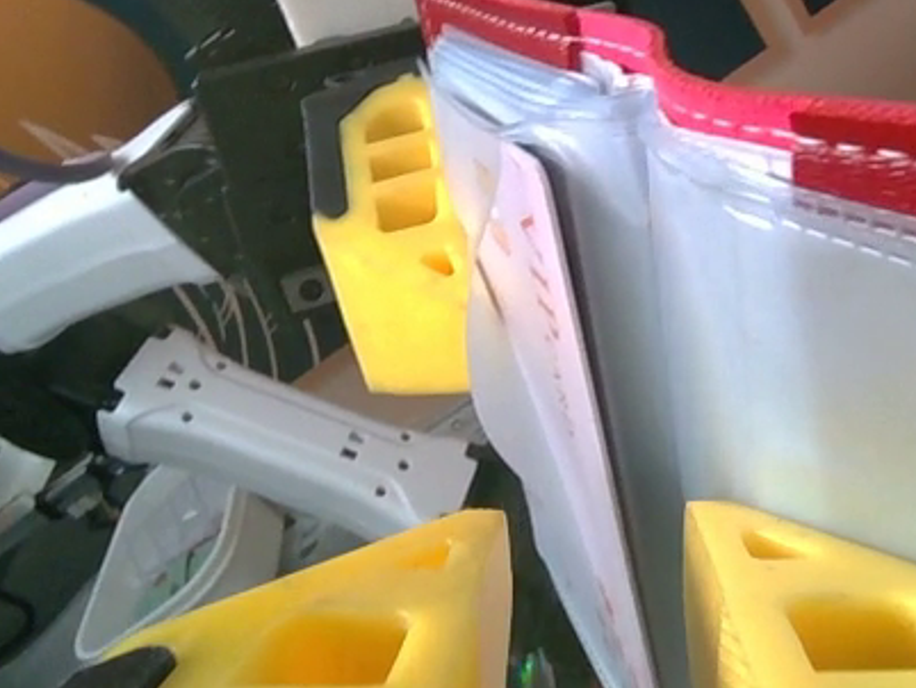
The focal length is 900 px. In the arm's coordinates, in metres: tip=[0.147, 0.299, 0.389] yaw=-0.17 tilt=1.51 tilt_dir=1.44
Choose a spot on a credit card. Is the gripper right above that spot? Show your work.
Credit card: at (559, 418)
Spot straight below the gripper: (608, 564)
Offset right in the image ≈ -0.001 m
Offset up in the image ≈ 0.015 m
Image right, in the arm's axes = (cos(yaw), sin(yaw)) = (cos(-0.17), sin(-0.17)) = (0.986, -0.169)
Image up, in the arm's axes = (-sin(yaw), cos(yaw)) = (0.169, 0.986)
Move = offset right · image right + offset up · image up = -0.001 · (0.986, -0.169) + 0.015 · (0.169, 0.986) = (0.002, 0.015) m
Target = tip + move = (0.147, 0.299) + (0.002, 0.015) = (0.149, 0.314) m
Distance to move = √(0.002² + 0.015²) = 0.015 m
Lined up (within 0.02 m)? 0.015 < 0.02, so yes
